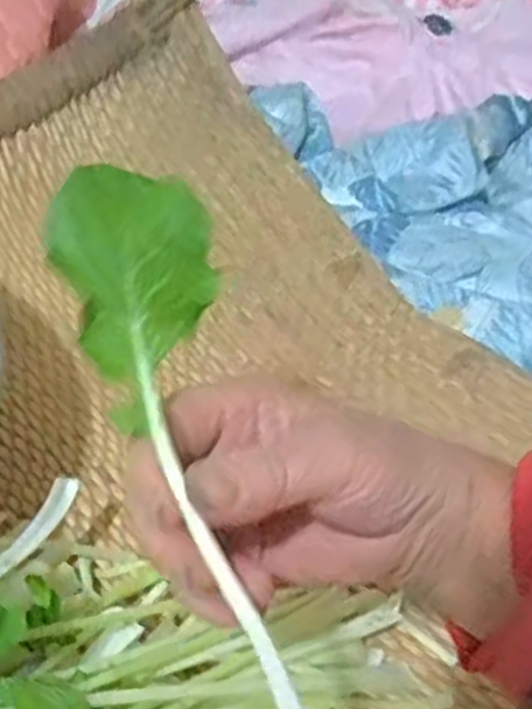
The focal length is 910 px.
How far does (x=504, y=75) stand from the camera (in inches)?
38.08

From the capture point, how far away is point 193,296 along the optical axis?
29.2cm

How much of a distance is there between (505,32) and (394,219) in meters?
0.424

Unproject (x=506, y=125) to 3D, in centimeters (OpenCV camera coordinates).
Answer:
(20.7, -19.4, 85.7)

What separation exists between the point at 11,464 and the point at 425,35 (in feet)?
2.359

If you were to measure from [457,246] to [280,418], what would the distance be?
0.435 meters

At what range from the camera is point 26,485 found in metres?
0.498

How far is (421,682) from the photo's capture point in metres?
0.420

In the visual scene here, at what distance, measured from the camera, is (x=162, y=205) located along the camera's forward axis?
314mm

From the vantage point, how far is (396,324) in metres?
0.570

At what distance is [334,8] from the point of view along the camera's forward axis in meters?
1.060

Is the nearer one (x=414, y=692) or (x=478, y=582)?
(x=478, y=582)

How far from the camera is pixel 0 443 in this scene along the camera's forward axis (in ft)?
1.704

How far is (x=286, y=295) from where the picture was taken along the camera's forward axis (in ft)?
1.978

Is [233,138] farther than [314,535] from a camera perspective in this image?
Yes

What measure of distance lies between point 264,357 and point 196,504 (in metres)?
0.316

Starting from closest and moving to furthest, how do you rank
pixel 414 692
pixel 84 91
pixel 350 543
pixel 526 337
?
pixel 350 543, pixel 414 692, pixel 526 337, pixel 84 91

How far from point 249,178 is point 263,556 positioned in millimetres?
387

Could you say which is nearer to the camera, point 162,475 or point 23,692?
point 162,475

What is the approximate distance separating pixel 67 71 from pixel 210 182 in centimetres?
14.0

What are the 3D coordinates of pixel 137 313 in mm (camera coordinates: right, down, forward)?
(-41, -12, 288)

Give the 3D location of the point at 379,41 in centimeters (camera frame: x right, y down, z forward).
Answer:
(11.4, -31.8, 102.1)

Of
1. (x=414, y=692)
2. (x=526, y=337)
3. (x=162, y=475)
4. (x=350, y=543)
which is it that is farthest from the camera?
(x=526, y=337)
